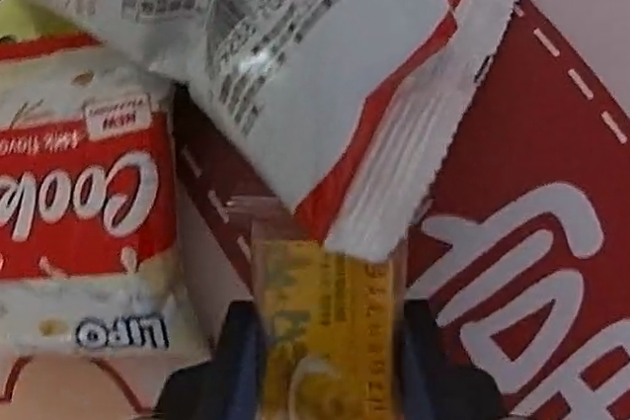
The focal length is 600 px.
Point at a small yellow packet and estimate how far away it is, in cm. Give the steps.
Location: (321, 352)
Endpoints: (269, 340), (393, 345)
Apparent size = √((393 - 269)² + (345 - 340)²) = 124 px
Real size ≈ 2.4 cm
Depth = focal length · real size / apparent size = 600 · 2.4 / 124 = 11.6 cm
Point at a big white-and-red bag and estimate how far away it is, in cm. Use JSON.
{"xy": [286, 16], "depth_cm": 9.9}
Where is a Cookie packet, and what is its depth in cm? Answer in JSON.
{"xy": [59, 213], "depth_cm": 12.2}
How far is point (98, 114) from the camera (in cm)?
12.4
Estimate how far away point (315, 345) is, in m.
0.112
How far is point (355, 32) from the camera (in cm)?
9.6
